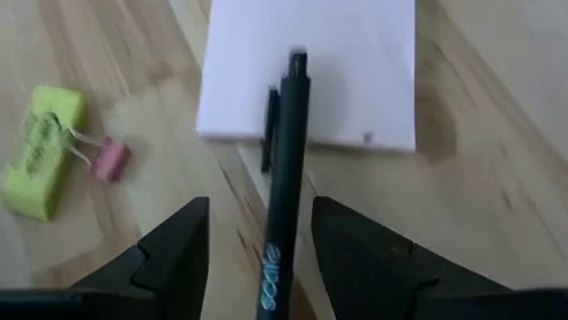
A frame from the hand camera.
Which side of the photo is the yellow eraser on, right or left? left
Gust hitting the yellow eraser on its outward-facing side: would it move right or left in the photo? right
